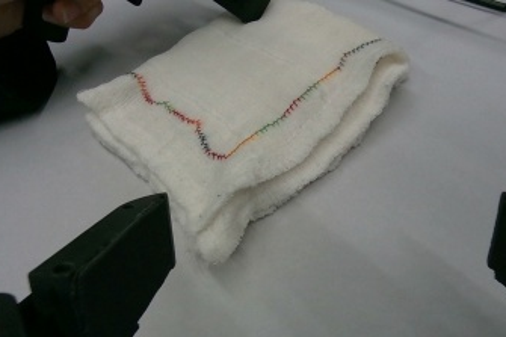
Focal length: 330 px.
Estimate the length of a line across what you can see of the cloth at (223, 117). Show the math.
Actual size ≈ 14.1 cm
Opposite edges: (148, 180), (345, 18)
Size in the image = sqrt((345 - 148)^2 + (180 - 18)^2) = 255 px
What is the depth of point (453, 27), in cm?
19.8
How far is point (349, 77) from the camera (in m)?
0.163
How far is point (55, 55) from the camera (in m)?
0.261
